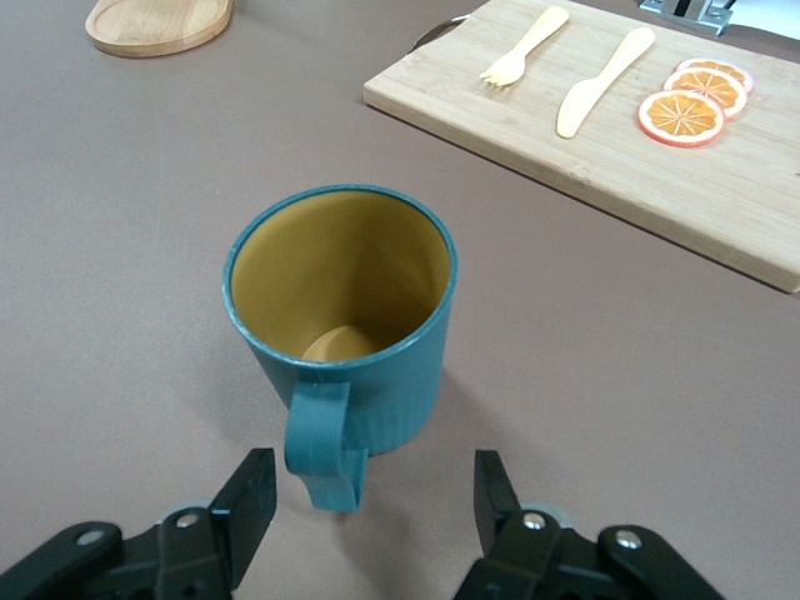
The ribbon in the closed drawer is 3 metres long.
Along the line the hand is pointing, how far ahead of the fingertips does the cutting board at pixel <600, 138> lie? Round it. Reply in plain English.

Approx. 19 centimetres.

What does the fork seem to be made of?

Wood.

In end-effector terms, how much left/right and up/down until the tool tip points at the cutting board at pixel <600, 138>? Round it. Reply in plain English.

Shift it 15 centimetres to the right and 16 centimetres up.

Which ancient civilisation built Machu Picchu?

The Inca.

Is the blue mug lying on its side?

No, it's upright.

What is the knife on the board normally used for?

Cutting or spreading food.

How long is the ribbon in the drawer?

The ribbon is 3 metres long.

